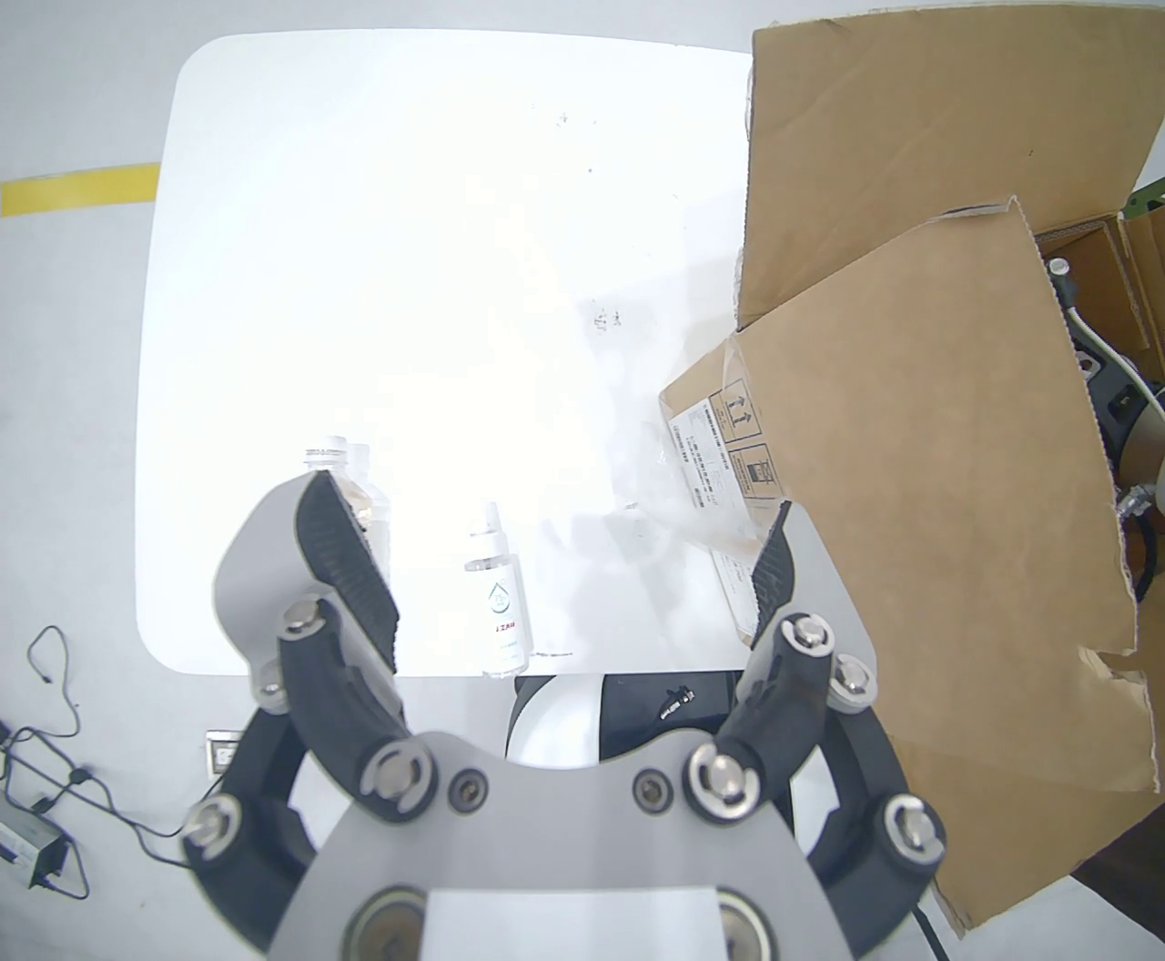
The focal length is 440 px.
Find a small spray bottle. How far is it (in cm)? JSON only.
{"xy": [495, 595], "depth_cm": 33.6}
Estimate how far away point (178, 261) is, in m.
0.364
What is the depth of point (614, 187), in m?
0.391
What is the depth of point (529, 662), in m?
0.382
